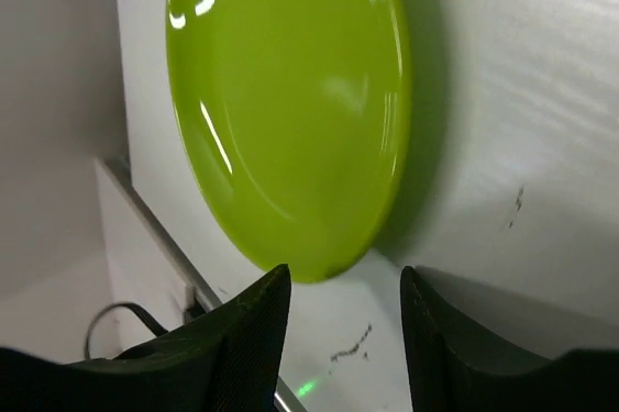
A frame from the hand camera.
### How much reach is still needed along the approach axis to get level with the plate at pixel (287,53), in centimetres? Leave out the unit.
7.0

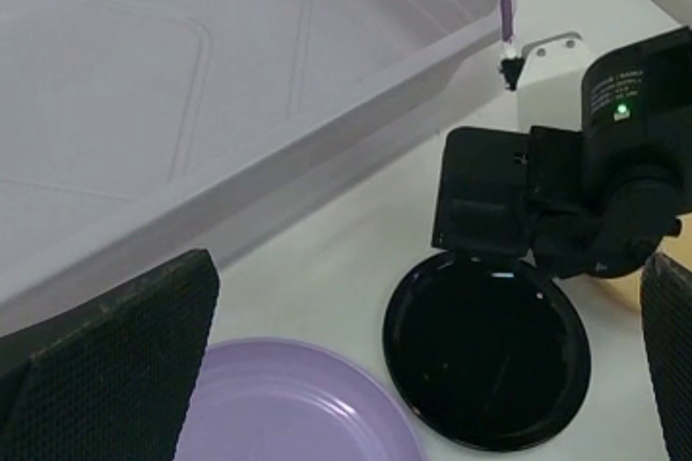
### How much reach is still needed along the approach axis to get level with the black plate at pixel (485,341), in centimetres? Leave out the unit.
16.9

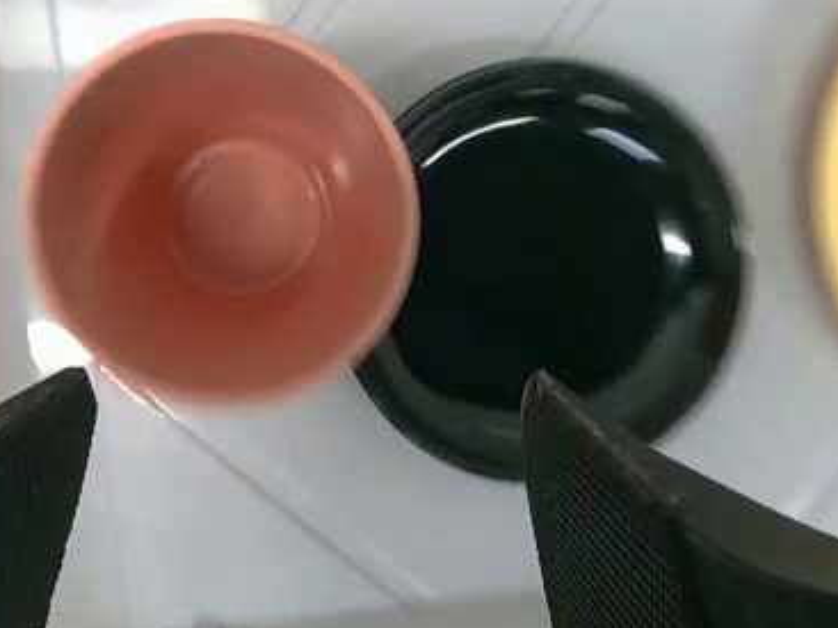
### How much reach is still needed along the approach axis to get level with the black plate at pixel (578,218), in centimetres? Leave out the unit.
14.3

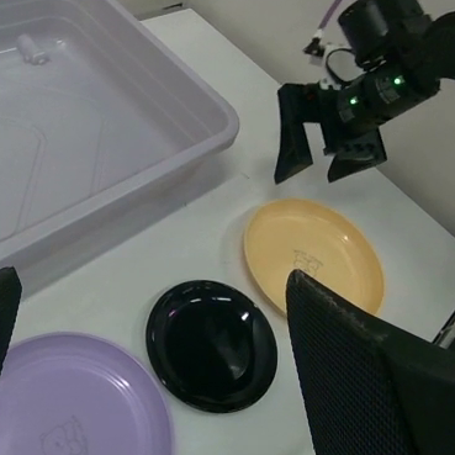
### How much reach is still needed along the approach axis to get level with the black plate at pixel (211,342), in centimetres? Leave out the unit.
15.5

